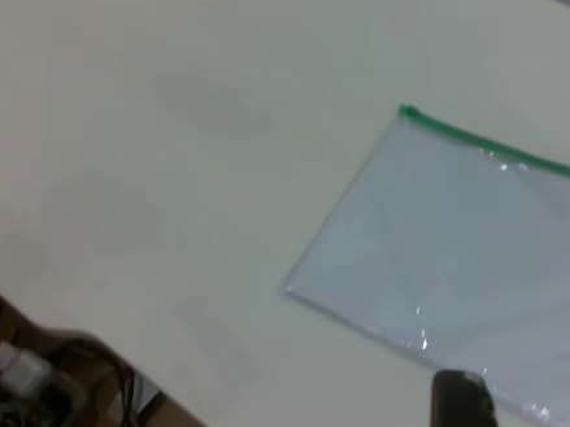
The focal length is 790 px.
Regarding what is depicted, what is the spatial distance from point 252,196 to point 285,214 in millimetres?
40

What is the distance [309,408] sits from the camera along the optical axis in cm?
64.2

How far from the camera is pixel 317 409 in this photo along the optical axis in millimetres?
640

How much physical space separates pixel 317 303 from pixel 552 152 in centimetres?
26.2

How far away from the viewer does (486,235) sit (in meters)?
0.693

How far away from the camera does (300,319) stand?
686mm

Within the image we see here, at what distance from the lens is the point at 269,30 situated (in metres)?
0.878

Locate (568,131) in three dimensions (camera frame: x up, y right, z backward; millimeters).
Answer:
(77, 267, -736)

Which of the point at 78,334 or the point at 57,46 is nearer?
the point at 78,334

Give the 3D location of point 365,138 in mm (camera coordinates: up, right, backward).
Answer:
(75, 80, -777)

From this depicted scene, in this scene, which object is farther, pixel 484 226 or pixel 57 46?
pixel 57 46

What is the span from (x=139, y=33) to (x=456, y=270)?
46.5 centimetres

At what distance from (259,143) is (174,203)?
0.340ft

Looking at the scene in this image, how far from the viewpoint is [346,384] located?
646 millimetres

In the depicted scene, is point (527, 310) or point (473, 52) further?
point (473, 52)

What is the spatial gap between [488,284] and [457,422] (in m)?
0.583

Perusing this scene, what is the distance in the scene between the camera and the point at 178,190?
0.783 meters

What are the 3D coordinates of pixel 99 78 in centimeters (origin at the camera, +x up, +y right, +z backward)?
(14.9, -20.3, -88.3)

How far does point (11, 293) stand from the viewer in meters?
0.753

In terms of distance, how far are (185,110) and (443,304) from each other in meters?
0.347

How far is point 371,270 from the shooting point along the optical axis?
696 mm
